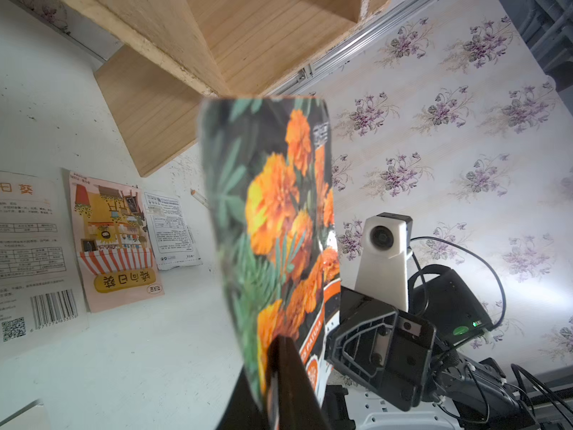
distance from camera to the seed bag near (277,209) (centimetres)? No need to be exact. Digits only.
8
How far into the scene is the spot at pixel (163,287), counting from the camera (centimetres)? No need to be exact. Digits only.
37
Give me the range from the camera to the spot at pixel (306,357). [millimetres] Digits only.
119
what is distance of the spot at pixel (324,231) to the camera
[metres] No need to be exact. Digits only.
0.13
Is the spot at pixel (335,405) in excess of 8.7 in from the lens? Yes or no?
Yes.
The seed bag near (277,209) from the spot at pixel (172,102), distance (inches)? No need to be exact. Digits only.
16
